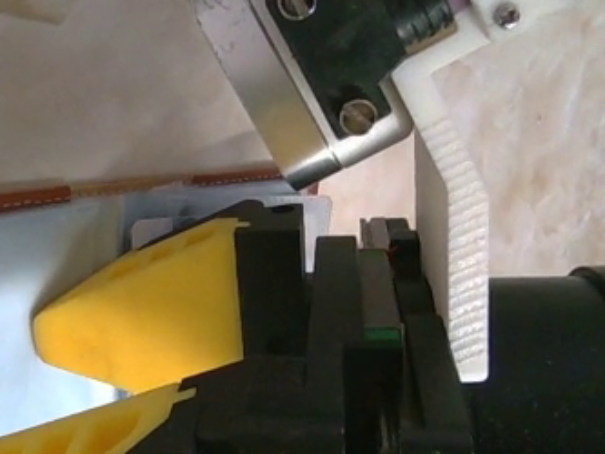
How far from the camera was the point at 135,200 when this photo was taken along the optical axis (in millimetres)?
205

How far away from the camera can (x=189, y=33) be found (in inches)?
8.08

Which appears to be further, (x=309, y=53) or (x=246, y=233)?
(x=246, y=233)

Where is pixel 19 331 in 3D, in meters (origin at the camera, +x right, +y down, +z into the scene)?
(-0.078, 0.029, 0.187)

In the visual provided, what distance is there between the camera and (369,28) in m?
0.11

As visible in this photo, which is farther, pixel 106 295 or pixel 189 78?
pixel 189 78

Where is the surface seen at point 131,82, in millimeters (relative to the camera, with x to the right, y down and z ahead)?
(-47, -40, 194)

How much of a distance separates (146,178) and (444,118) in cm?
11.5

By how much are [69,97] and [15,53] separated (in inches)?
0.75

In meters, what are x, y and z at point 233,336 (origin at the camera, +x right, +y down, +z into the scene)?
(-0.018, 0.029, 0.185)

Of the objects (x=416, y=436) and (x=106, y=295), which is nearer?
(x=416, y=436)

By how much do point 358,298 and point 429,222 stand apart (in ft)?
0.06

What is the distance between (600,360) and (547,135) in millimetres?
295

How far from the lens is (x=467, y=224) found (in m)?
0.12

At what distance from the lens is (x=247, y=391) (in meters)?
0.10

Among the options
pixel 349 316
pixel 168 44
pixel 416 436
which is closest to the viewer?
pixel 416 436

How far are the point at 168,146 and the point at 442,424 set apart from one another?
0.14 meters

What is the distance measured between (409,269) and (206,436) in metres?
0.07

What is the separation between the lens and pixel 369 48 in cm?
11.0

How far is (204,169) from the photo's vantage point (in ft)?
0.73

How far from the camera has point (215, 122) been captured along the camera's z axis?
0.728 feet

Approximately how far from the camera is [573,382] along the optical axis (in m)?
0.13

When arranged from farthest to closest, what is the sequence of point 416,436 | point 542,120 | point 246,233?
point 542,120 → point 246,233 → point 416,436
